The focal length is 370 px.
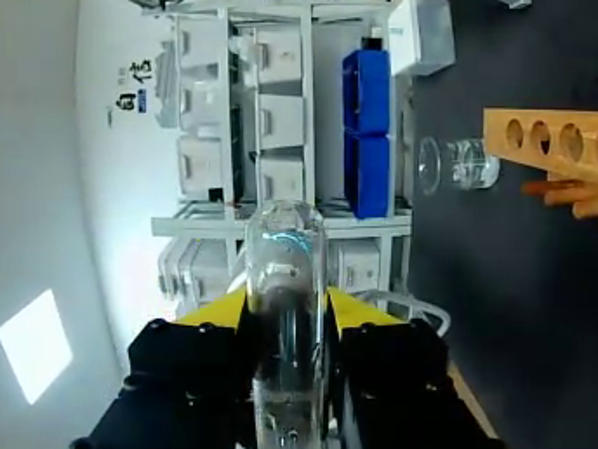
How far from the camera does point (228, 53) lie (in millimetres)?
1654

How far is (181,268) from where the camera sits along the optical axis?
2.001m

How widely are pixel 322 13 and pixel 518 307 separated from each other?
206.3cm

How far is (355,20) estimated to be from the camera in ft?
6.611

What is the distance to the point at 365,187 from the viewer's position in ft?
5.855

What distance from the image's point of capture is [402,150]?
2117 millimetres

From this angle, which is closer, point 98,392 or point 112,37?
point 112,37

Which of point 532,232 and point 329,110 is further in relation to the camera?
point 329,110

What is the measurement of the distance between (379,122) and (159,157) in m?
1.510

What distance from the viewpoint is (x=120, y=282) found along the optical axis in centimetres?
266.5

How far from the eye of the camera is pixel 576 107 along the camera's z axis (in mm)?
226

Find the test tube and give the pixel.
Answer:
(289, 413)

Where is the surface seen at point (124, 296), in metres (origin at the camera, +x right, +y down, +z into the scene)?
(-1.393, 0.632, 2.704)

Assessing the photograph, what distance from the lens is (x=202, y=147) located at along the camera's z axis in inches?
71.09

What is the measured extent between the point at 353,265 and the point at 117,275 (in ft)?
6.073

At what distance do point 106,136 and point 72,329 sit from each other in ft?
4.816

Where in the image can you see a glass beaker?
(466, 164)

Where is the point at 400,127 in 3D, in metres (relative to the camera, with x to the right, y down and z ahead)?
(0.613, -0.563, 2.080)

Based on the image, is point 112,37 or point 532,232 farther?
point 112,37
